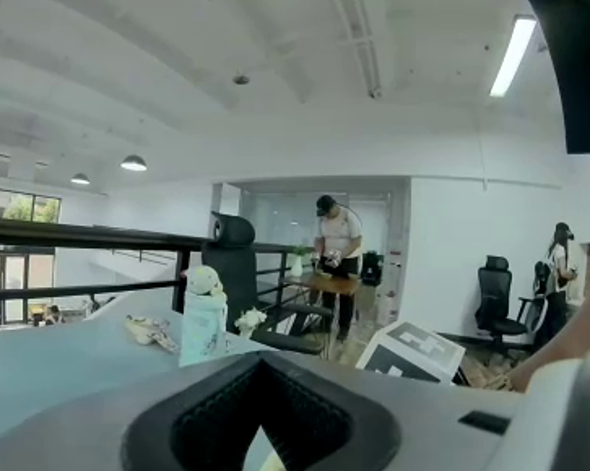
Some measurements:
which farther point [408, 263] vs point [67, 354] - Point [408, 263]
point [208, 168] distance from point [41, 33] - 3.9 metres
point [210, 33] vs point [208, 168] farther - Point [208, 168]
